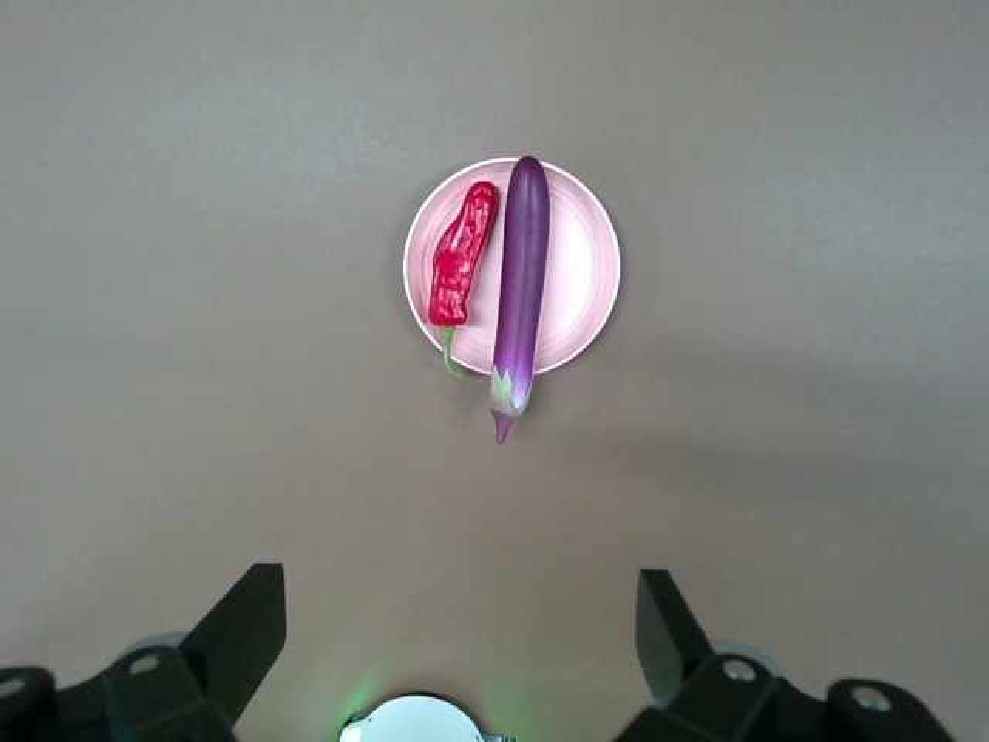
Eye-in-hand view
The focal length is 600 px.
Robot: what's my move to the red chili pepper in my own frame, on all axes?
2.7 cm left, 14.2 cm up, 38.8 cm forward
Robot: what's my move to the long purple eggplant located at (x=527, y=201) in my own frame, on all axes?
3.4 cm right, 18.1 cm up, 36.3 cm forward
Robot: what's my move to the pink plate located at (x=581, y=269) in my own frame, on all axes?
8.6 cm right, 12.8 cm up, 40.7 cm forward
